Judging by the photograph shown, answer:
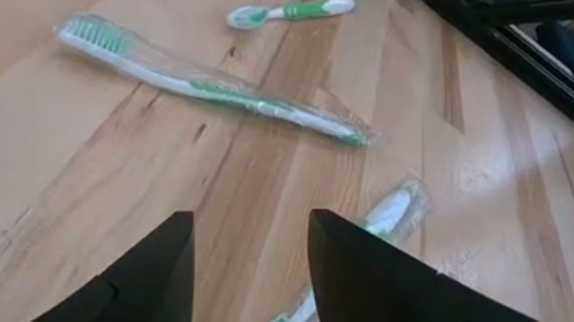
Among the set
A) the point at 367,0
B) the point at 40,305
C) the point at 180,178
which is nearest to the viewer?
the point at 40,305

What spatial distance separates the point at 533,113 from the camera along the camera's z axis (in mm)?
571

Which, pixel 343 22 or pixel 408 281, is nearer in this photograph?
pixel 408 281

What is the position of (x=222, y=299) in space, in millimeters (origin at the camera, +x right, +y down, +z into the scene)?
(-26, 54, 199)

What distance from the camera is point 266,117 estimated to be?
0.285 metres

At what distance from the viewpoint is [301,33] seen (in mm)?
370

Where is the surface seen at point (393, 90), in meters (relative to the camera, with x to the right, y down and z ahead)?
(0.080, -0.055, 0.405)

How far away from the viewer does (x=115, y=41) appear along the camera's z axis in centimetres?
22.9

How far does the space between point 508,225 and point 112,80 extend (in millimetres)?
292

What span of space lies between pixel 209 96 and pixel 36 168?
0.102 metres

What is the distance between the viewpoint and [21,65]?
0.662 ft

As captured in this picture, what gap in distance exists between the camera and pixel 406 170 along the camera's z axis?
34.3 cm

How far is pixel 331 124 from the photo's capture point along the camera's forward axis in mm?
304

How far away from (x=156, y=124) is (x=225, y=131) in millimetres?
40

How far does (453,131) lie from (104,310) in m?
0.396

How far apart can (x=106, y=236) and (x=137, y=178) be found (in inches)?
1.26

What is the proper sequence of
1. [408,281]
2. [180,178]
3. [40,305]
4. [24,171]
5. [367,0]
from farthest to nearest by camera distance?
[367,0] > [180,178] > [24,171] > [40,305] > [408,281]

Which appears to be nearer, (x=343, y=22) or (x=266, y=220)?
(x=266, y=220)

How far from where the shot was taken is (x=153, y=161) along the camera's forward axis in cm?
21.7

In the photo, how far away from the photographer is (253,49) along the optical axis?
0.319 m

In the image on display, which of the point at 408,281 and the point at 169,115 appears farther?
the point at 169,115

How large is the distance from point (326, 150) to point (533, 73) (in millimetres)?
418

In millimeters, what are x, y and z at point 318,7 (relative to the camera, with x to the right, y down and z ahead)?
(23, -120, 397)
